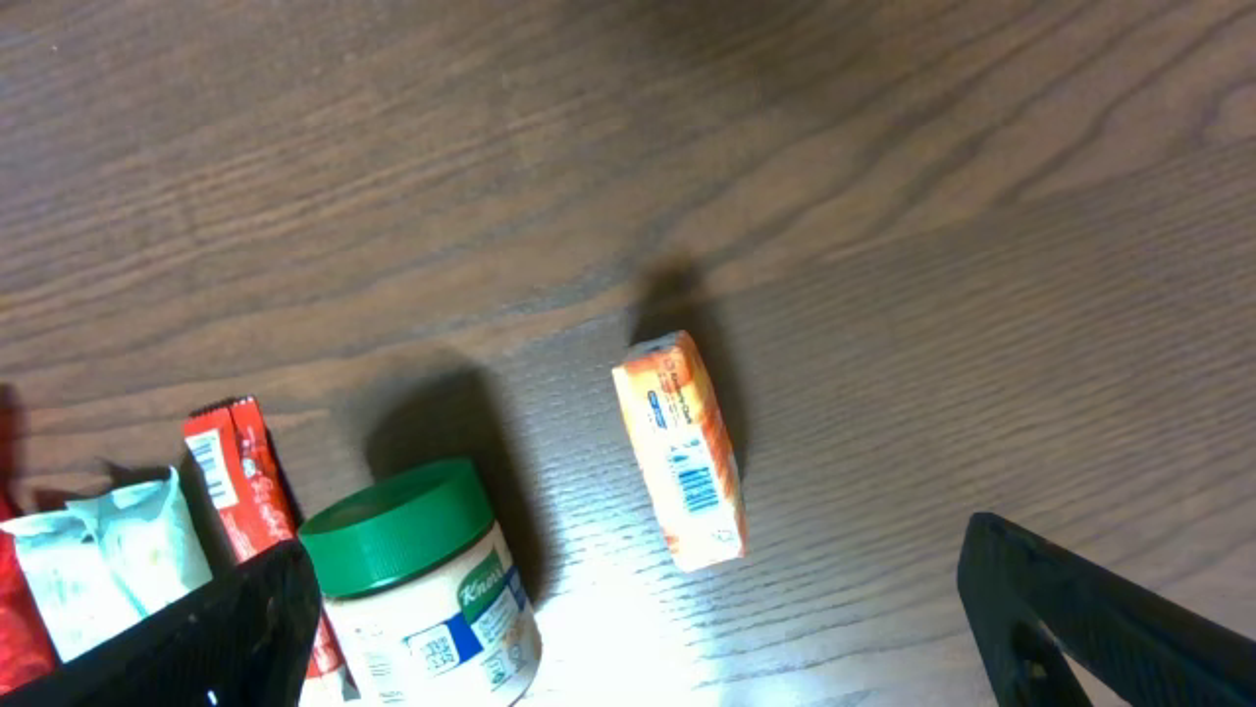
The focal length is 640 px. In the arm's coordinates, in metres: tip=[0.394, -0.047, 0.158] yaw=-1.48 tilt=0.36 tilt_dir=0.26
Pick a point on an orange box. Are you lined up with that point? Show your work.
Orange box: at (670, 409)
Spot straight below the gripper: (645, 432)
Offset right in the picture ≈ 0.008 m
Offset up in the picture ≈ 0.008 m
Picture right, in the arm's axes = (cos(yaw), sin(yaw)) = (cos(-1.48), sin(-1.48)) = (0.091, -0.996)
Picture up, in the arm's axes = (-sin(yaw), cos(yaw)) = (0.996, 0.091)
Move = offset right * picture right + offset up * picture up = 0.008 * (0.091, -0.996) + 0.008 * (0.996, 0.091) = (0.009, -0.007) m
New position = tip + move = (0.394, -0.047) + (0.009, -0.007) = (0.403, -0.054) m
Length of the move = sqrt(0.009^2 + (-0.007)^2) = 0.011 m
Lined up (within 0.02 m)? 0.011 < 0.02, so yes
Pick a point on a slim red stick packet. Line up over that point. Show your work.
Slim red stick packet: at (224, 429)
Spot straight below the gripper: (645, 432)
Offset right in the picture ≈ -0.180 m
Offset up in the picture ≈ -0.012 m
Picture right, in the arm's axes = (cos(yaw), sin(yaw)) = (cos(-1.48), sin(-1.48)) = (0.091, -0.996)
Picture up, in the arm's axes = (-sin(yaw), cos(yaw)) = (0.996, 0.091)
Move = offset right * picture right + offset up * picture up = -0.180 * (0.091, -0.996) + (-0.012) * (0.996, 0.091) = (-0.028, 0.178) m
New position = tip + move = (0.394, -0.047) + (-0.028, 0.178) = (0.366, 0.131) m
Length of the move = sqrt((-0.028)^2 + 0.178^2) = 0.180 m
Lined up already (within 0.02 m)? 0.180 >= 0.02, so no
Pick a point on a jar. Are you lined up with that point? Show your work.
Jar: at (424, 599)
Spot straight below the gripper: (645, 432)
Offset right in the picture ≈ -0.071 m
Offset up in the picture ≈ -0.056 m
Picture right, in the arm's axes = (cos(yaw), sin(yaw)) = (cos(-1.48), sin(-1.48)) = (0.091, -0.996)
Picture up, in the arm's axes = (-sin(yaw), cos(yaw)) = (0.996, 0.091)
Move = offset right * picture right + offset up * picture up = -0.071 * (0.091, -0.996) + (-0.056) * (0.996, 0.091) = (-0.062, 0.066) m
New position = tip + move = (0.394, -0.047) + (-0.062, 0.066) = (0.332, 0.019) m
Length of the move = sqrt((-0.062)^2 + 0.066^2) = 0.091 m
Lined up (within 0.02 m)? 0.091 >= 0.02, so no
